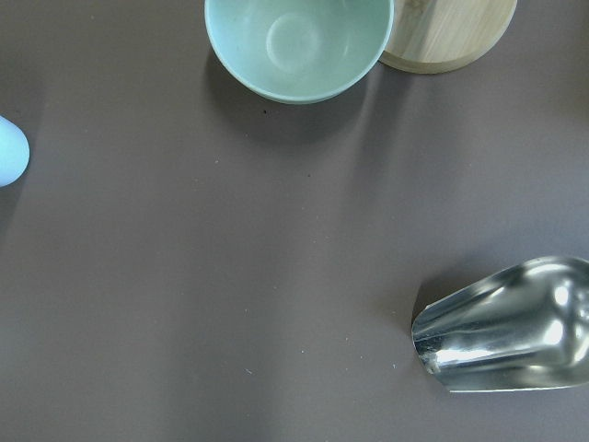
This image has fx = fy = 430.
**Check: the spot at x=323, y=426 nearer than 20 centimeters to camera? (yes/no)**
no

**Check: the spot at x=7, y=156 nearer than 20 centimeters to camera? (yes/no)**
no

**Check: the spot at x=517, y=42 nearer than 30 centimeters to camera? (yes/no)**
no

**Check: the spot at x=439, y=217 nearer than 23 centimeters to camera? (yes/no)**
no

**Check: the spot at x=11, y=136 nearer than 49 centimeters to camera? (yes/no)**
yes

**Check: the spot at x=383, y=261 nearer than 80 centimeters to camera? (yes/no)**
yes

